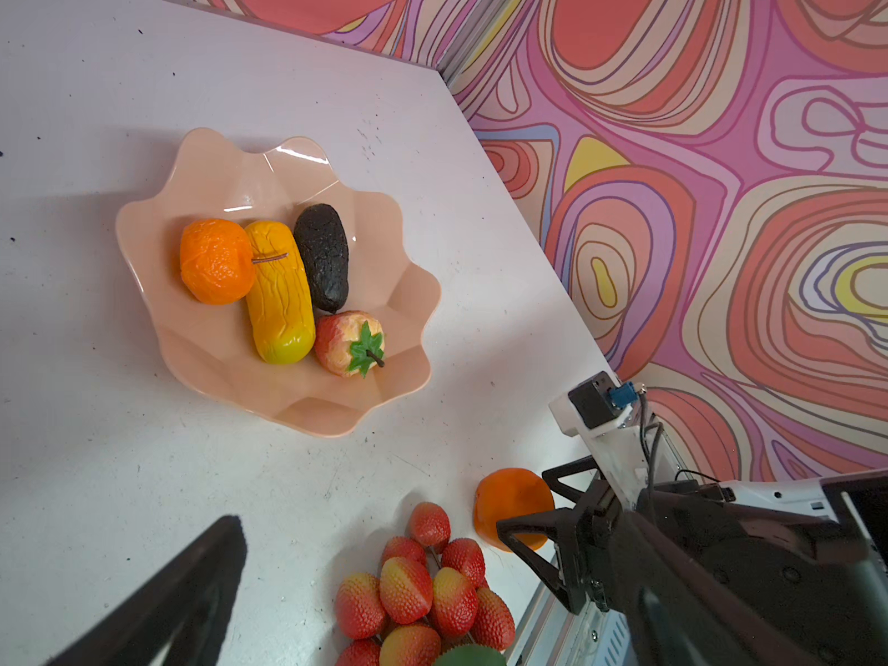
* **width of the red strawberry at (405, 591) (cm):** 3.5
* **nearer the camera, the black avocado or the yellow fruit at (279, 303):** yellow fruit
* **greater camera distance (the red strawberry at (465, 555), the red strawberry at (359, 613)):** red strawberry at (465, 555)
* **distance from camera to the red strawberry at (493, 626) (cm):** 26.3
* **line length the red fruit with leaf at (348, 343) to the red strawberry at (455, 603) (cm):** 18.8
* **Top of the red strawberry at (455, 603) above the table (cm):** 7.3
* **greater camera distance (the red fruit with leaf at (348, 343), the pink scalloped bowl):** red fruit with leaf
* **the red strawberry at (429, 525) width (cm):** 3.5
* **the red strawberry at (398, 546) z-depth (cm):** 28.9
